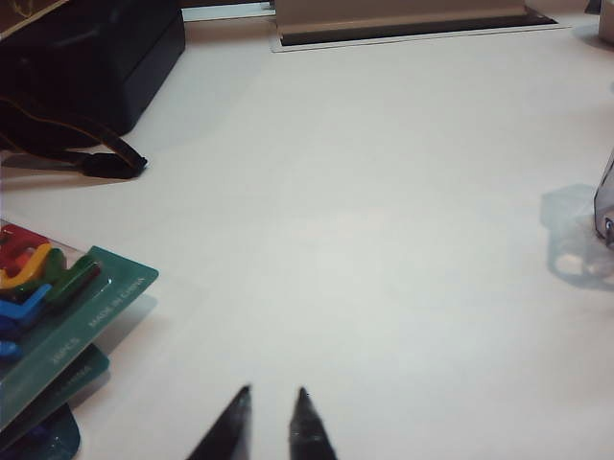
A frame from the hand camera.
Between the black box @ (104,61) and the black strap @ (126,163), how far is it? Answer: 0.085 m
